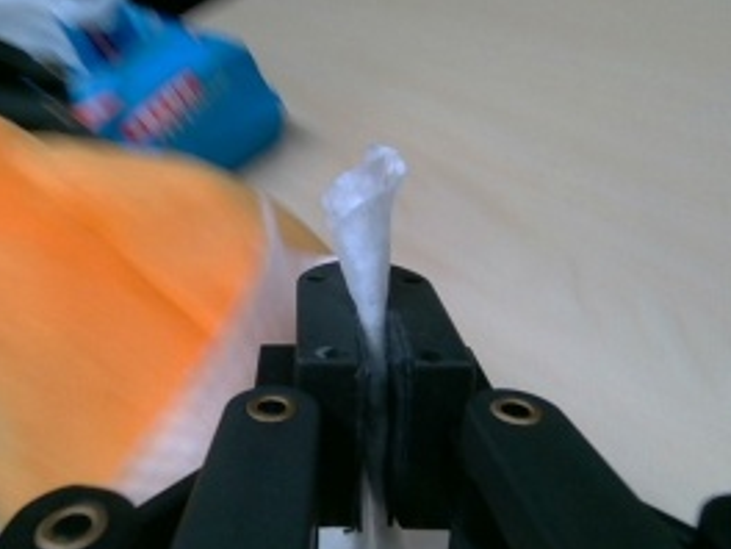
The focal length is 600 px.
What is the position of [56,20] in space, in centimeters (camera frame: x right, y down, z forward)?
(-16.2, -13.4, 29.7)

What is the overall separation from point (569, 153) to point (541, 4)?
166 mm

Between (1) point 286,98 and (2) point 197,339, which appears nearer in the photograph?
(2) point 197,339

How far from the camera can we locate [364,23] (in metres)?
0.459

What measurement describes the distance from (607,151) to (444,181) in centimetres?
7.5

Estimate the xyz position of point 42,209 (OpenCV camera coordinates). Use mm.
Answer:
(-60, -12, 106)

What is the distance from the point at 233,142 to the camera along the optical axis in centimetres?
33.3

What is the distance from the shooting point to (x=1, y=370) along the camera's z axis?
0.395 ft

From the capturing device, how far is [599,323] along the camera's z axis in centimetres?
22.8

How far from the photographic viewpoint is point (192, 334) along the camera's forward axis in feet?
0.334

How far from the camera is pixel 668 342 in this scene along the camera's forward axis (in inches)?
8.53

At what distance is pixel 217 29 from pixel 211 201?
1.546 ft

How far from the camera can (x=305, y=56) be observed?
0.443 metres

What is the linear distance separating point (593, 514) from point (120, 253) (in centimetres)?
8.4

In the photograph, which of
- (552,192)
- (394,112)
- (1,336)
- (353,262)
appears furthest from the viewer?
(394,112)

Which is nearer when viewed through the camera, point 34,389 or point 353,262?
point 353,262

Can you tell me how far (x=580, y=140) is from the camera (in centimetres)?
30.3

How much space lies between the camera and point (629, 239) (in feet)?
0.827

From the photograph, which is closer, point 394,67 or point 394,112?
point 394,112

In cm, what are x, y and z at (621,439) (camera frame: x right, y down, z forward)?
(7.9, 5.1, 19.7)

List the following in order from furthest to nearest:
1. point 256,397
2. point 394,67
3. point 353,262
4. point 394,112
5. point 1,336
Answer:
point 394,67
point 394,112
point 1,336
point 353,262
point 256,397

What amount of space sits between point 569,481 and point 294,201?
0.900 feet

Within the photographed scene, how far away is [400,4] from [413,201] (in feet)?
0.790
